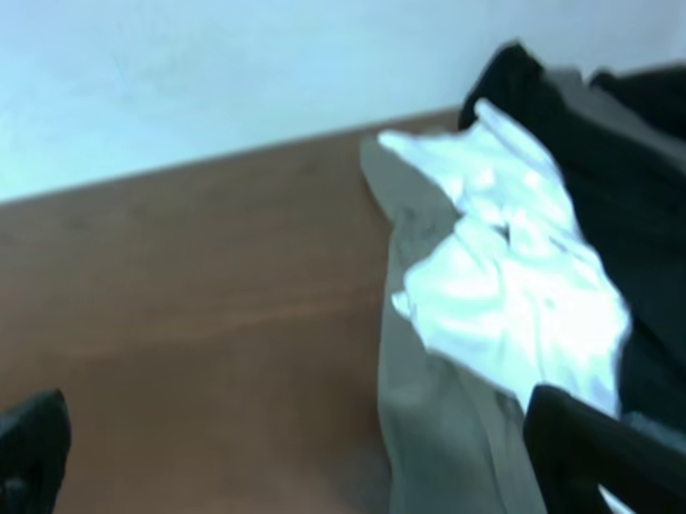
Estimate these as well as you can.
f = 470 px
Query: How much distance separates the camera from point (443, 377)?
Result: approx. 35.4 centimetres
Query: Measure how far point (302, 319) and point (425, 76) are from each other.
Result: approx. 40.5 centimetres
Query: Less than 33 centimetres from the camera: is that where point (110, 179) is?
Result: no
Query: Which of the two, point (425, 76) or point (302, 319), is further from the camera?
Result: point (425, 76)
Query: Quick one: depth of point (662, 481)?
Result: approx. 6.7 centimetres
Query: Depth to point (582, 256), please.
Result: approx. 37.2 centimetres
Query: Find the distance between point (582, 256) and point (662, 481).
Result: approx. 33.6 centimetres
